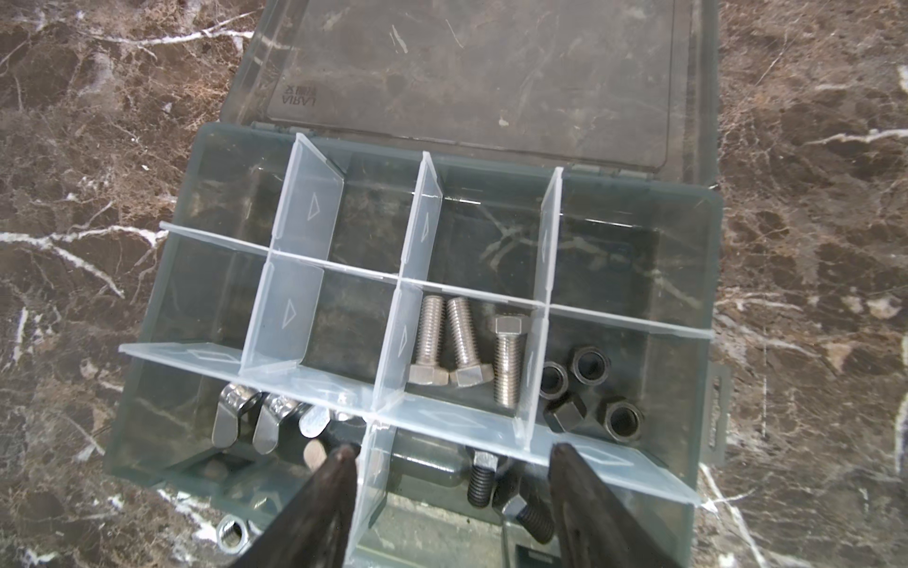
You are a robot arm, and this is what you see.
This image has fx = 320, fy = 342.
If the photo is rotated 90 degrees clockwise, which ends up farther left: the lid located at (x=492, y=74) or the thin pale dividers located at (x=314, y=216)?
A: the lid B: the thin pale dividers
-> B: the thin pale dividers
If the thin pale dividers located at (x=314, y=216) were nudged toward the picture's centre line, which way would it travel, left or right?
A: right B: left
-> A: right
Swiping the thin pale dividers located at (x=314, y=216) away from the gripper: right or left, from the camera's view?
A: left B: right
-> A: left
